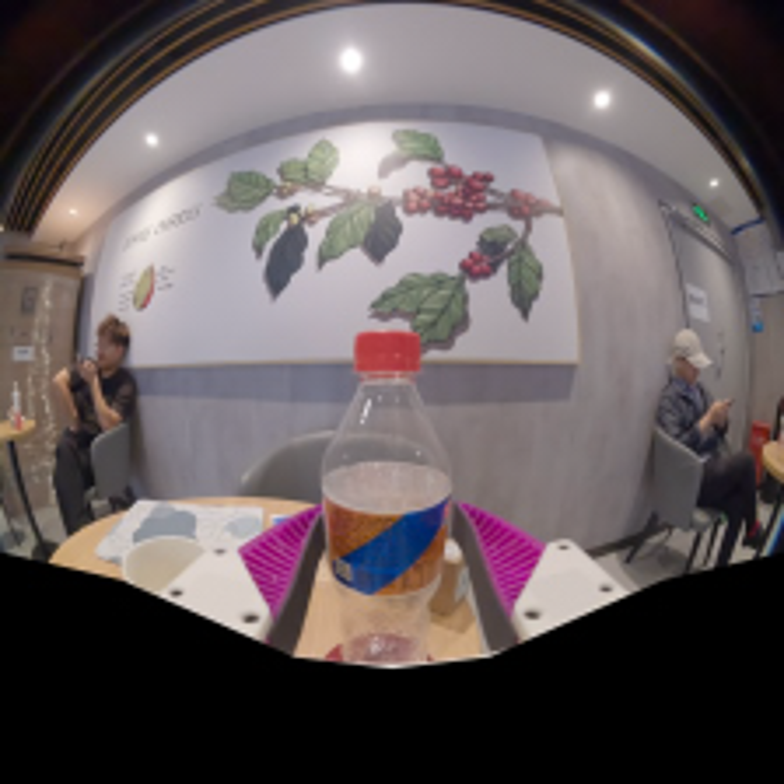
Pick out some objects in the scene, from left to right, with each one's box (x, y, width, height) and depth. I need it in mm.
- paper placemat: [94, 500, 168, 64]; 370 mm
- botanical wall picture: [214, 130, 350, 220]; 1145 mm
- gray chair: [238, 430, 94, 74]; 1015 mm

